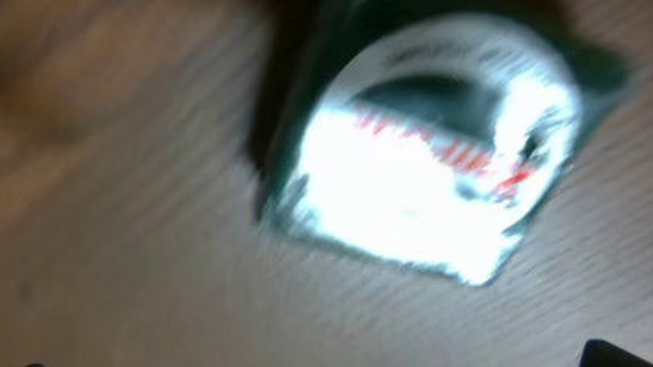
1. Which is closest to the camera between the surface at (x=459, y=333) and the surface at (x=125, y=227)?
Closer: the surface at (x=125, y=227)
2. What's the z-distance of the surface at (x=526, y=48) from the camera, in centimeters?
Its depth is about 10.3 cm.
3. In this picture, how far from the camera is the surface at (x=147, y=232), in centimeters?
About 14.0 cm from the camera.
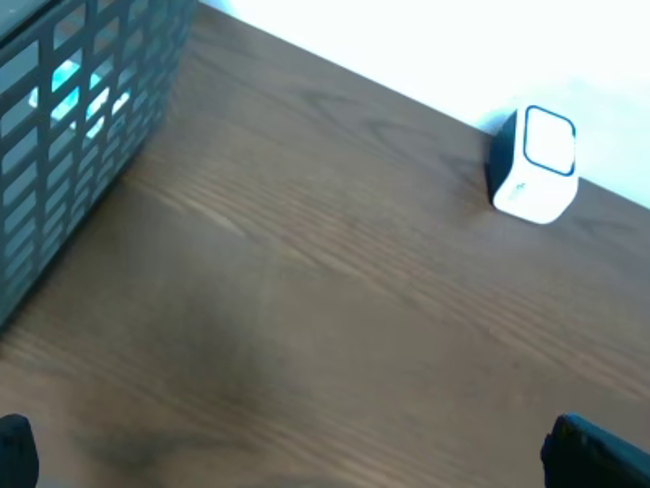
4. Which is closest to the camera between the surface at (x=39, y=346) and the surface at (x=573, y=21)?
Closer: the surface at (x=39, y=346)
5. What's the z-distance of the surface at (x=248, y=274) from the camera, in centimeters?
Its depth is about 46.4 cm.
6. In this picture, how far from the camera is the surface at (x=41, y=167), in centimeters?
About 27.0 cm from the camera.
